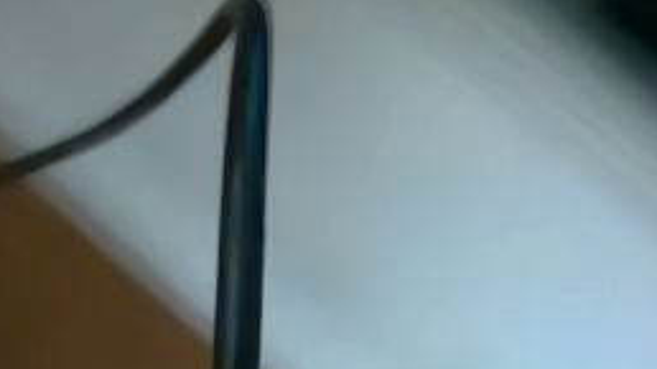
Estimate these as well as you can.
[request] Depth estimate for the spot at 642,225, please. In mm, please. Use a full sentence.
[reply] The range from the camera to the spot at 642,225 is 516 mm.
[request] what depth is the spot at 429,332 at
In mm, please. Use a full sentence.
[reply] The range from the camera to the spot at 429,332 is 634 mm.
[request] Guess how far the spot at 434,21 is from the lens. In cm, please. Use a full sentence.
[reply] Relative to the camera, the spot at 434,21 sits at a depth of 51.3 cm.
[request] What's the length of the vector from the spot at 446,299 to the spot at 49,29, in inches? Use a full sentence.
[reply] The 3D distance between the spot at 446,299 and the spot at 49,29 comes to 15.0 in.
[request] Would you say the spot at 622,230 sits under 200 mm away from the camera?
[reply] Nope
